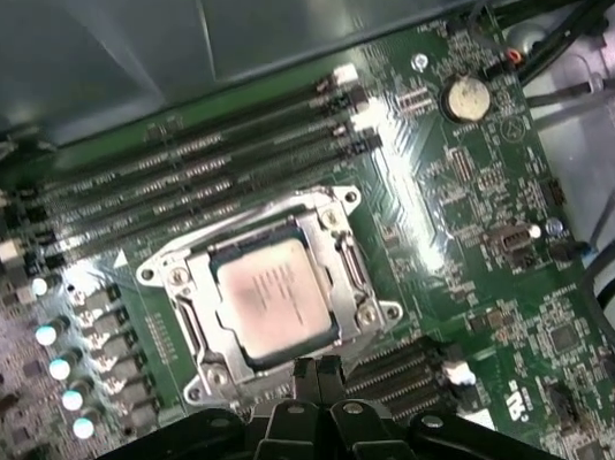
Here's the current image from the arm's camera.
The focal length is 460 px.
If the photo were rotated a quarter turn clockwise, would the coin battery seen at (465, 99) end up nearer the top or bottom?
bottom
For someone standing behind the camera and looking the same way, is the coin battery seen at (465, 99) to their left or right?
right
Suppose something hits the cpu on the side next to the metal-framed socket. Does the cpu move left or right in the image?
right
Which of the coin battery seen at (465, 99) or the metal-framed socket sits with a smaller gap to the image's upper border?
the coin battery
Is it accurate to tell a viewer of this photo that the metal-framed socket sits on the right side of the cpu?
no
